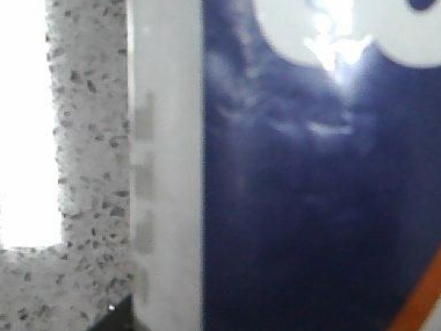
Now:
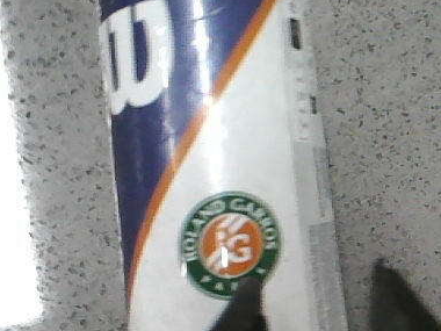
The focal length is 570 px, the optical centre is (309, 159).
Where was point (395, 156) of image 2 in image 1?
out of view
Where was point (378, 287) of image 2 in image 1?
on the gripper
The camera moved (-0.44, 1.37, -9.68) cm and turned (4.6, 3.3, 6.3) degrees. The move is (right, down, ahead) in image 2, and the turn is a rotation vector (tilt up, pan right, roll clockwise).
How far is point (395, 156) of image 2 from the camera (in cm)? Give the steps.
In image 1: out of view, so can't triangulate
Estimated depth ≈ 26.4 cm
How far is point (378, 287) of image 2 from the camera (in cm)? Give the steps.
In image 1: it moves with the camera, so can't triangulate
Estimated depth ≈ 10.1 cm
